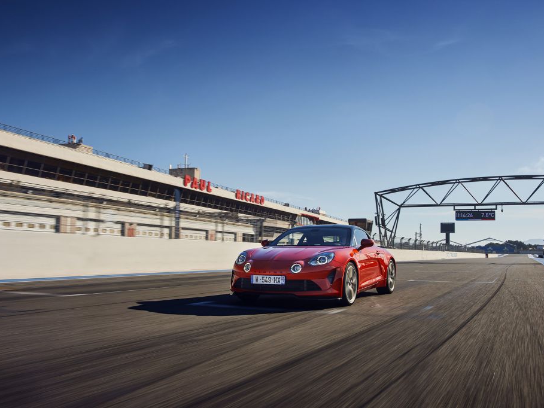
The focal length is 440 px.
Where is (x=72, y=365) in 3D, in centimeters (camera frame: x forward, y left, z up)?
(319, 142, -115)

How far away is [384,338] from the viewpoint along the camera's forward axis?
4260mm

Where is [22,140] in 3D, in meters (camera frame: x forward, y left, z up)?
(36.58, 20.34, 5.14)

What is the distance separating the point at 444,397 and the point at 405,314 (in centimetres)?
337

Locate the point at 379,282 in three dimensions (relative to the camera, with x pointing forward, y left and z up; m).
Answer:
(8.27, -2.03, -1.49)

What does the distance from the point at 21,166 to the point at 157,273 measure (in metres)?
27.6

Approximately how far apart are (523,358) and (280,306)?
3.52 meters

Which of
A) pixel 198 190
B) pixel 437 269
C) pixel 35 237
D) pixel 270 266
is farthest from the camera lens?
pixel 198 190

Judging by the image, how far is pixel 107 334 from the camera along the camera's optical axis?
171 inches

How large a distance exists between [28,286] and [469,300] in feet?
29.1

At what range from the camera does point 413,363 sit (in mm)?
3332

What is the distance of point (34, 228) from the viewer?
12.1 metres

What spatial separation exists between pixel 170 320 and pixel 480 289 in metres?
7.35

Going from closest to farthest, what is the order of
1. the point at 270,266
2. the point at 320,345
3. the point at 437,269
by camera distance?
the point at 320,345 < the point at 270,266 < the point at 437,269

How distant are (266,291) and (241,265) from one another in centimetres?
61

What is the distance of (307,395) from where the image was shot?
8.44ft

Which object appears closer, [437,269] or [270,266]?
[270,266]

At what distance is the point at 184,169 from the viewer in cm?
7117

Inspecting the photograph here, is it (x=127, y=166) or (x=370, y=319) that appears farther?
(x=127, y=166)

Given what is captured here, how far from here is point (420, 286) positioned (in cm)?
1050

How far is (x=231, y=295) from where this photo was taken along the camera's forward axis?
7.87 metres

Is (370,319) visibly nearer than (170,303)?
Yes

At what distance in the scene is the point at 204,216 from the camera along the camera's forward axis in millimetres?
19198
